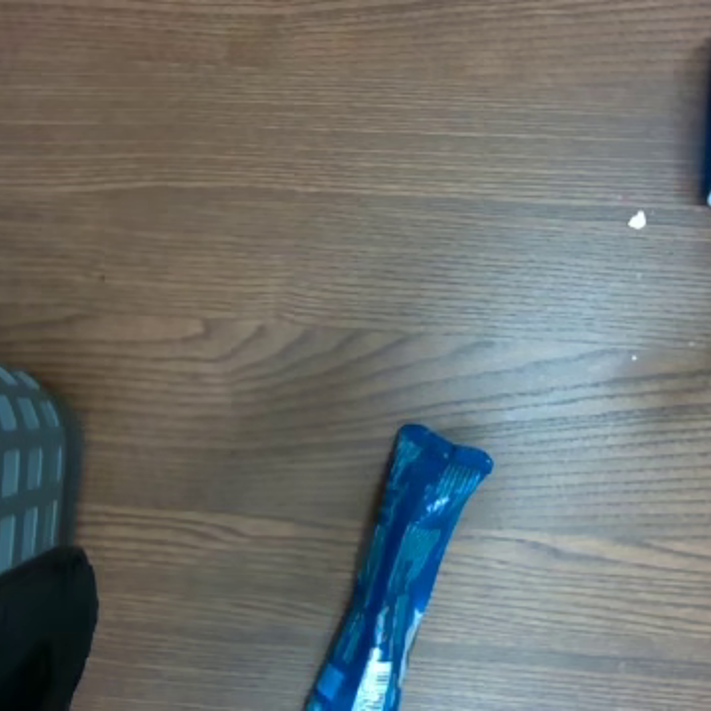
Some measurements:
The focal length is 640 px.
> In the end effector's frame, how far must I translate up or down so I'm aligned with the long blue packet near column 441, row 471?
152 millimetres down
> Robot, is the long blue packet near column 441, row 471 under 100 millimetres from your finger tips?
No
